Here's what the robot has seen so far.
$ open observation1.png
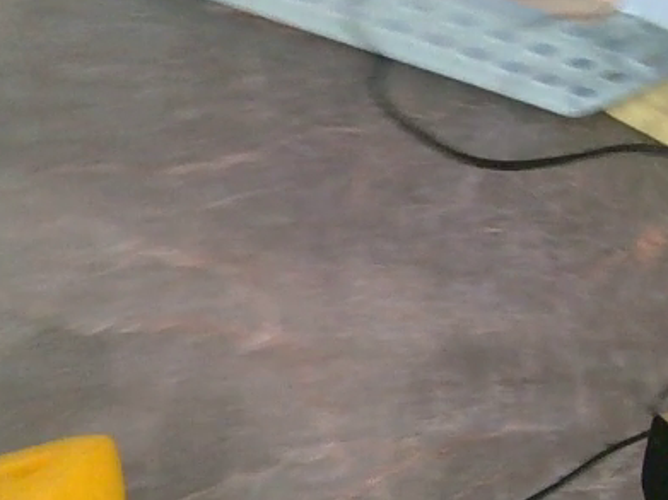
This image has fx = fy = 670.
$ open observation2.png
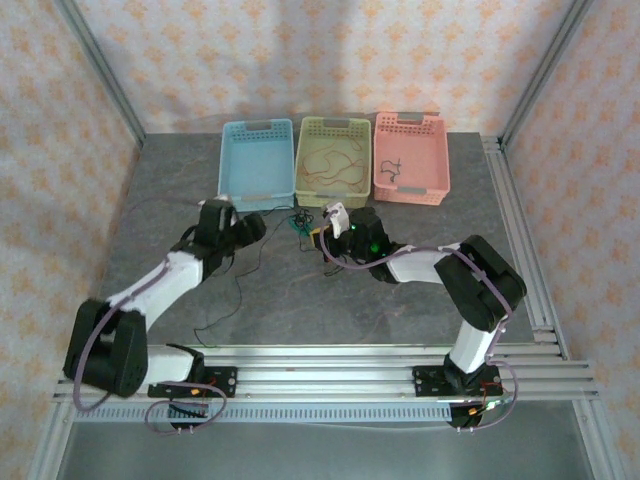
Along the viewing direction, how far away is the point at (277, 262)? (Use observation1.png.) Approx. 20.0 cm.
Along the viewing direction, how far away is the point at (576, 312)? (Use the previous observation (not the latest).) Approx. 23.8 cm.
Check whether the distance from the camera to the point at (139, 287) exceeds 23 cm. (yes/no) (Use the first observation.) No.
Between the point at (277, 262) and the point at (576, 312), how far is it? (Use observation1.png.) Approx. 11.2 cm.
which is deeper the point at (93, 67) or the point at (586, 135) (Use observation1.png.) The point at (586, 135).
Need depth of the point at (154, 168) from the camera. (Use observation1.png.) Approx. 19.1 cm.
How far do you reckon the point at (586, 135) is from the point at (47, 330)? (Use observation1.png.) Approx. 19.9 cm.
